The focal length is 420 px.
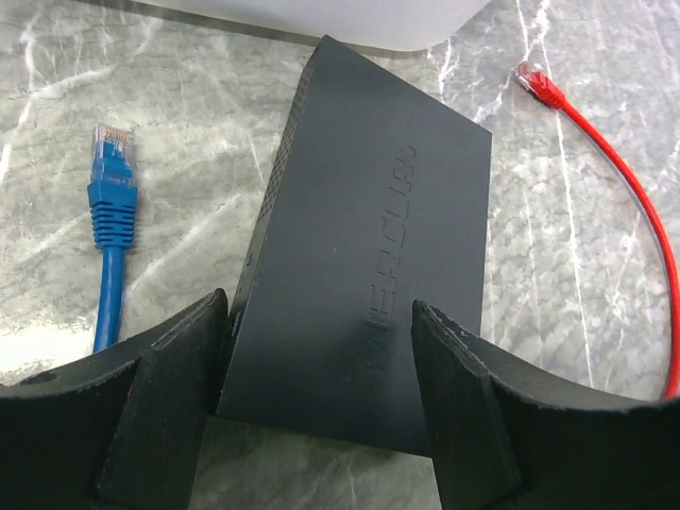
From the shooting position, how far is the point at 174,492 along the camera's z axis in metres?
0.10

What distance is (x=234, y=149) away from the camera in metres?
0.17

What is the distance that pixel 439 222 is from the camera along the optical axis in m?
0.18

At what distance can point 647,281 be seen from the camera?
29.3 cm

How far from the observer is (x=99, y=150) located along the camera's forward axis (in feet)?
0.47

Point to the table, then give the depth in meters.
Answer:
(574, 351), 0.237 meters

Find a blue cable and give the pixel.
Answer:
[112, 201]

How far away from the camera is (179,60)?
173 mm

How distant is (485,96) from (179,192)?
0.661ft

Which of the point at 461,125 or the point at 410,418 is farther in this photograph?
the point at 461,125

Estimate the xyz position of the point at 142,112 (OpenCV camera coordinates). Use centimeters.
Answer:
(-7.6, -5.7, 16.0)

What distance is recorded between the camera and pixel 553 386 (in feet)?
0.24

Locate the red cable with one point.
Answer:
[645, 201]

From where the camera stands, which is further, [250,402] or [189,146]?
[189,146]

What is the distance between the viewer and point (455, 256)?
0.592 ft

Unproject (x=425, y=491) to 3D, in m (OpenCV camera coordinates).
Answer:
(0.036, 0.097, 0.172)

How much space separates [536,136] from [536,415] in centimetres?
26.4

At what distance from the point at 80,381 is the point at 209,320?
0.05 metres

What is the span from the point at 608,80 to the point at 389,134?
28.5 centimetres
